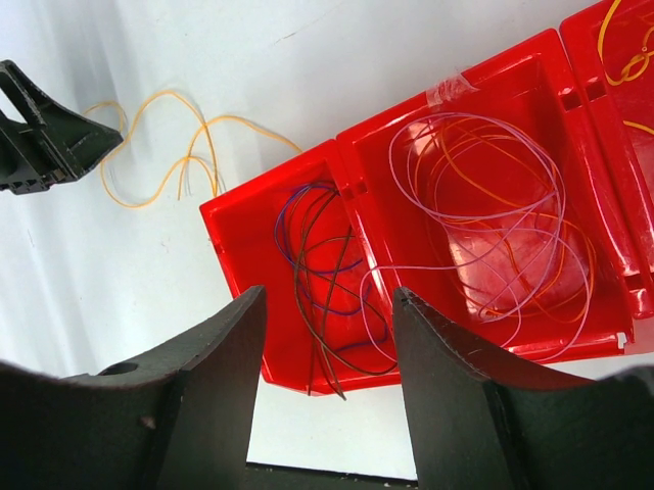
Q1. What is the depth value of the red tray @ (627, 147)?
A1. 176 mm

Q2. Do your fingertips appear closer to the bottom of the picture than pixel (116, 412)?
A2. No

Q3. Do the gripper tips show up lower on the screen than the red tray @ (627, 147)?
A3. Yes

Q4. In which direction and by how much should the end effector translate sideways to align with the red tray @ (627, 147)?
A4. Right 134 mm

